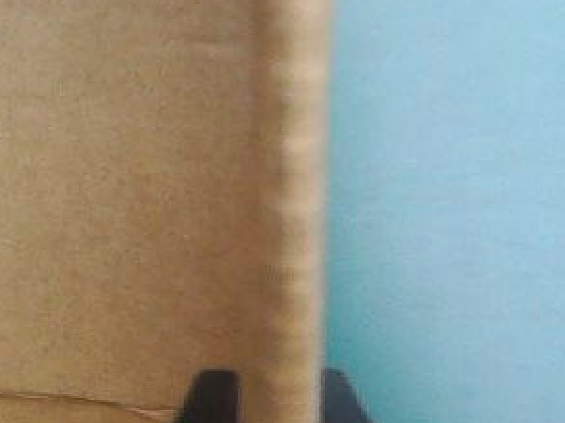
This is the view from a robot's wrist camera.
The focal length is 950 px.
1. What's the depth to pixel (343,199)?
~12.4 inches
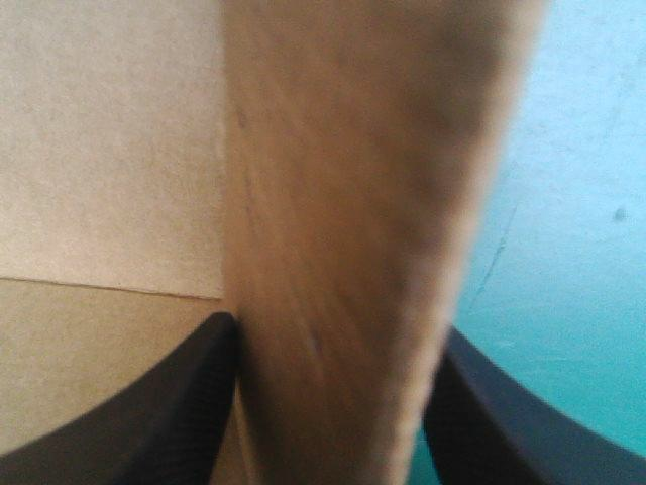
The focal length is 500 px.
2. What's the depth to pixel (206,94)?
~5.8 inches
